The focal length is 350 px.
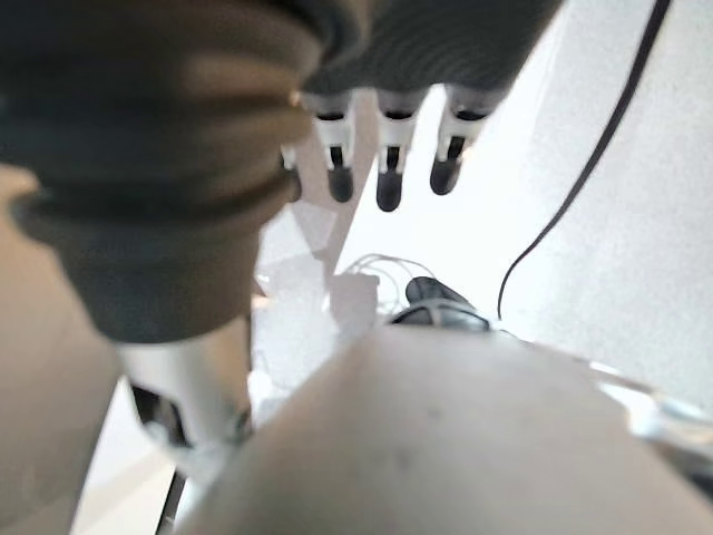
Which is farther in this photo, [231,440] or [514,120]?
[514,120]

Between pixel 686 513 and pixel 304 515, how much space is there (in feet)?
0.27

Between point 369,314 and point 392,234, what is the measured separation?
16.1cm

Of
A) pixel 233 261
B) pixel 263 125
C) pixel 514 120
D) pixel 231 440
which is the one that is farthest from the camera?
pixel 514 120

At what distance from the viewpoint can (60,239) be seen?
0.07 metres

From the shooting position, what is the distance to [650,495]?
0.251 ft

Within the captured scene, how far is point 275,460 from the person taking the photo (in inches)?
3.30

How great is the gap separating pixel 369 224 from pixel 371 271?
9.0 centimetres

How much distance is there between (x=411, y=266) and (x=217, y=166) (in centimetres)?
62.7

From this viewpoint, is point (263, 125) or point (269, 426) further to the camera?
point (269, 426)

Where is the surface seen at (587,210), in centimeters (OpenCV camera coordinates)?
(44.7, -13.4, 63.6)

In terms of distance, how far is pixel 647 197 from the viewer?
0.63 m

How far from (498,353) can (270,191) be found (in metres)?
0.10

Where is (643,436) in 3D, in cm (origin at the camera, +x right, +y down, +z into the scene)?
(9.2, 4.6, 10.7)

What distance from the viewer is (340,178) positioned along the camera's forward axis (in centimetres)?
17.8

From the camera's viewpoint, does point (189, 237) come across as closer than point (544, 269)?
Yes

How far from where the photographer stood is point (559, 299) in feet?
2.13

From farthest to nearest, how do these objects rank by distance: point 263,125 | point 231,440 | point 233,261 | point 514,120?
1. point 514,120
2. point 231,440
3. point 233,261
4. point 263,125

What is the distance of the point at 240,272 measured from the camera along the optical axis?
90mm

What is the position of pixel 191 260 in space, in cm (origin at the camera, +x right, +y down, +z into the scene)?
(-3.0, -0.5, 7.0)

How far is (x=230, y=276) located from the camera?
0.09m

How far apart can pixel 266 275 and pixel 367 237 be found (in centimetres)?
21.2

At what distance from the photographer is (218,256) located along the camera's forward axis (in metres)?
0.08
